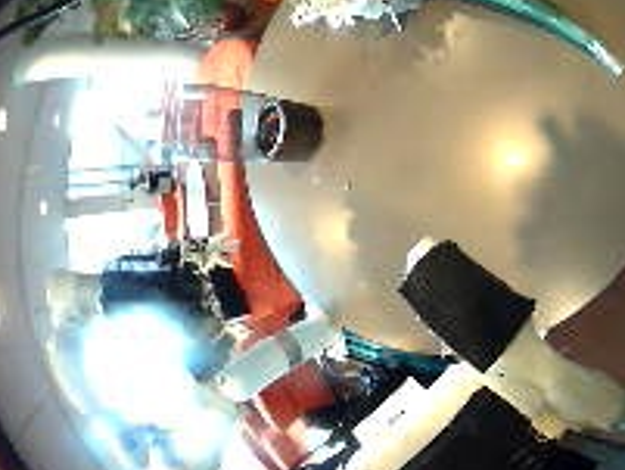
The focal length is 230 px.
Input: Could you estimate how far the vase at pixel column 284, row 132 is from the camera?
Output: I'd estimate 37.9 cm.
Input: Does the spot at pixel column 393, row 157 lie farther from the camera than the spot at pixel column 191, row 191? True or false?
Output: False
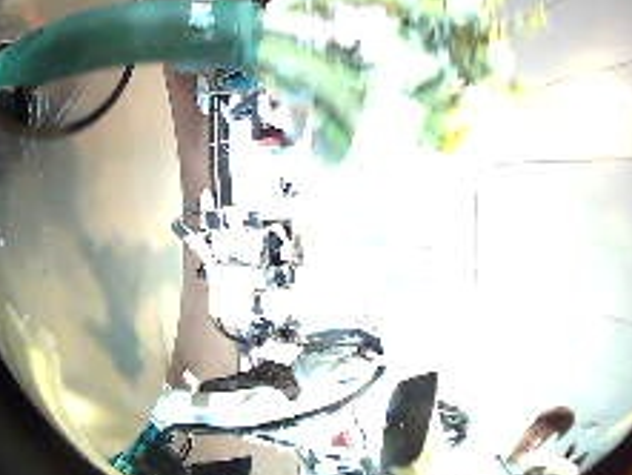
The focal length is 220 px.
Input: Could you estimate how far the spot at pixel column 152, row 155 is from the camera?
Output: I'd estimate 45.8 cm.
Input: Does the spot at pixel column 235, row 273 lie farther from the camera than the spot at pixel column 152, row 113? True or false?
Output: False
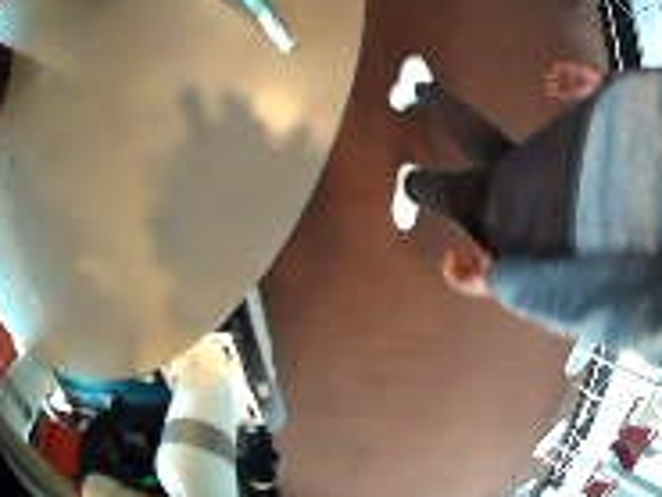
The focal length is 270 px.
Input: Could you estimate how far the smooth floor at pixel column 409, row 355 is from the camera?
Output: I'd estimate 135.9 cm.
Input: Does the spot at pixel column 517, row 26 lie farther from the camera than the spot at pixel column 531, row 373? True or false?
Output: False
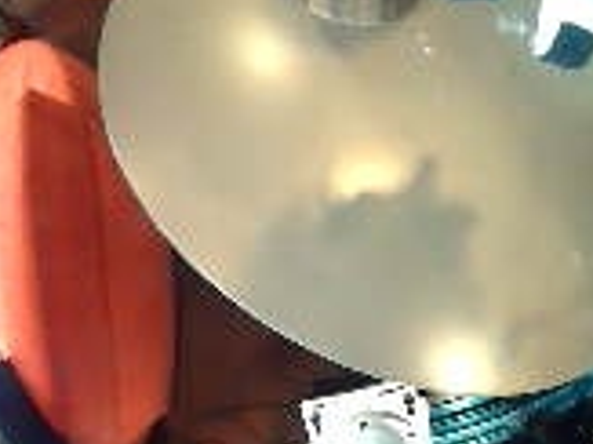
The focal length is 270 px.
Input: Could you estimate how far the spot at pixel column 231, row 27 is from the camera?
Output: I'd estimate 24.5 cm.
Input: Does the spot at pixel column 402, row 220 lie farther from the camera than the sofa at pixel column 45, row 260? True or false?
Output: False
